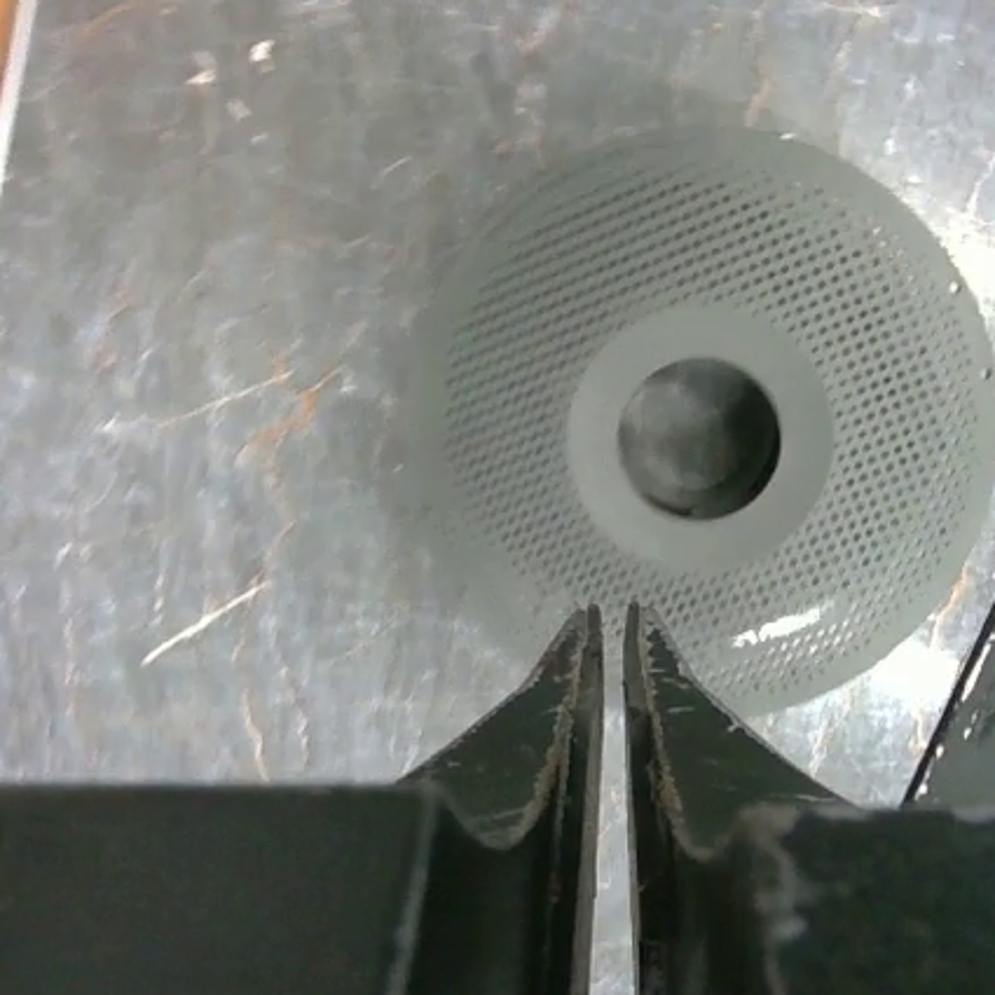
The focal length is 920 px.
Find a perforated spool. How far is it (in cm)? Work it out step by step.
Position in the image: (740, 251)
Edge pixels: (422, 330), (988, 486)
Size in pixels = √((988 - 422)² + (486 - 330)²) = 587 px
Physical size ≈ 19.5 cm
Distance = focal length · physical size / size in pixels = 920 · 19.5 / 587 = 30.6 cm
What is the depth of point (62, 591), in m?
0.391
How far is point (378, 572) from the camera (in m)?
0.386
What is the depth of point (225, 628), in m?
0.393
